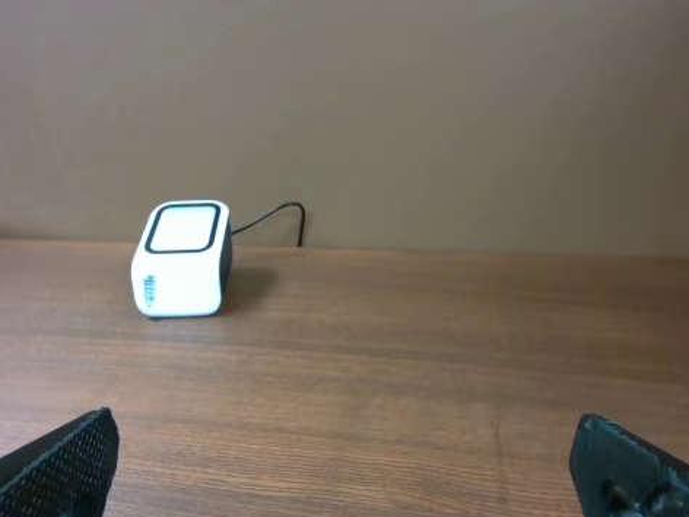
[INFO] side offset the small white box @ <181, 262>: 165 millimetres to the left.
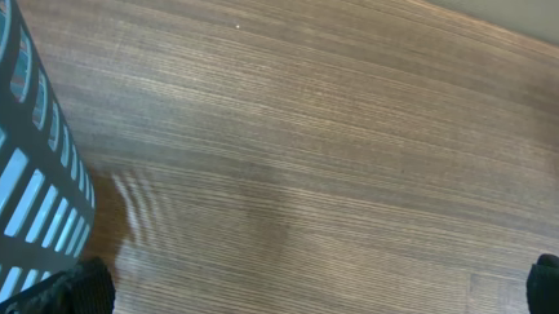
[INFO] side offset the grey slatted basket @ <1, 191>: 110 millimetres to the left.
